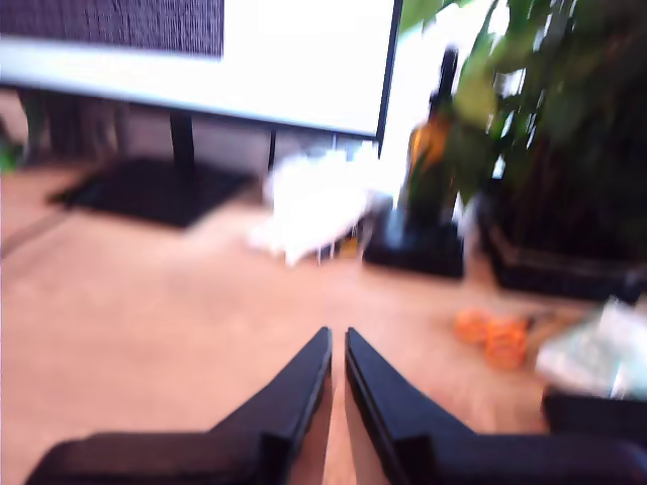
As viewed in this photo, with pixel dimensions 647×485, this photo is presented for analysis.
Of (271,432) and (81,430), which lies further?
(81,430)

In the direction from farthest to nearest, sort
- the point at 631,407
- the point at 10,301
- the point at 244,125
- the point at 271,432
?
the point at 244,125, the point at 10,301, the point at 631,407, the point at 271,432

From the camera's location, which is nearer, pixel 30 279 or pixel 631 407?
pixel 631 407

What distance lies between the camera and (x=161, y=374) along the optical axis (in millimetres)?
303

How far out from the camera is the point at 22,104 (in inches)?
23.49

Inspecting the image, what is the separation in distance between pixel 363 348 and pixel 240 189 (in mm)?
482

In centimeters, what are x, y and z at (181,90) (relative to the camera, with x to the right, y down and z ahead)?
(-14.2, -14.6, 44.3)

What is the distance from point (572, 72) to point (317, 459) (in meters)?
0.339

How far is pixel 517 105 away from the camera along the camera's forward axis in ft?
1.208

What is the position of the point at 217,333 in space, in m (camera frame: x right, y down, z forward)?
(-0.083, 0.068, 0.341)

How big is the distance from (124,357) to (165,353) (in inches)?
1.03

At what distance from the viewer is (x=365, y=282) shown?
1.358 ft

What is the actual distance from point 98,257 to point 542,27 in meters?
0.421

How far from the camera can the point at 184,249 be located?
1.471 feet

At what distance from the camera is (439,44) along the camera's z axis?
0.489 m

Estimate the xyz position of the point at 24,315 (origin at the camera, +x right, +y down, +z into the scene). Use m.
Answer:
(-0.229, 0.055, 0.348)

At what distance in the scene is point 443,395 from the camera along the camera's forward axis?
297 millimetres

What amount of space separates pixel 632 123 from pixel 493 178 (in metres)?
0.110

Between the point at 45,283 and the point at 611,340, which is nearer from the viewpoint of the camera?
the point at 611,340

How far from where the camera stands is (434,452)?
5.4 cm

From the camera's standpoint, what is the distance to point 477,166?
395mm

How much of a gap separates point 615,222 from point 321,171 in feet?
0.933

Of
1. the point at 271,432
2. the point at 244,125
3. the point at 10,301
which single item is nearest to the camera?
the point at 271,432
